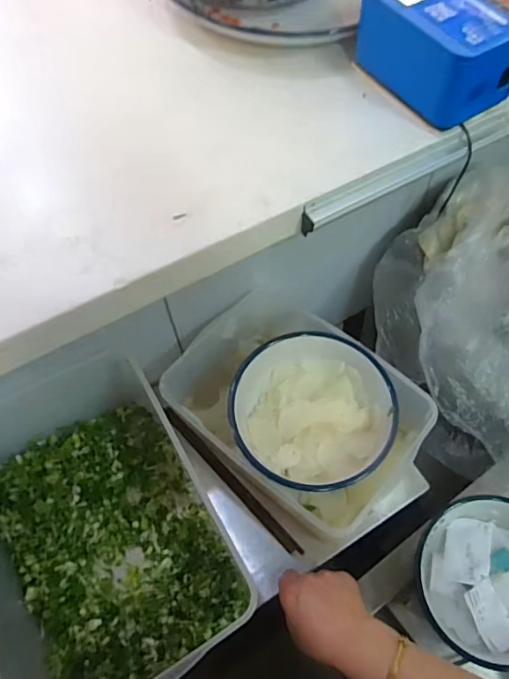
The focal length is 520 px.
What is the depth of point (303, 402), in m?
0.542
